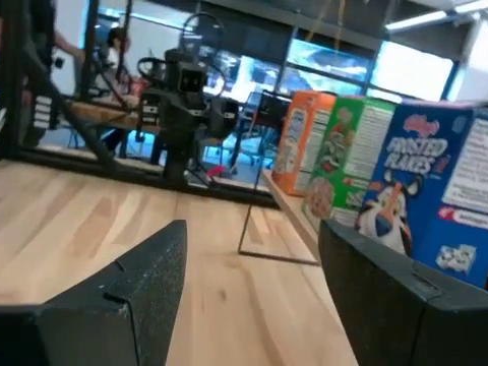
The horizontal and vertical correction to target the blue cereal box at [463, 150] is 12.4 centimeters right and 0.5 centimeters up.
In the gripper's forward direction, the gap from the tips to the blue cereal box at [463, 150] measures 8.8 centimeters.
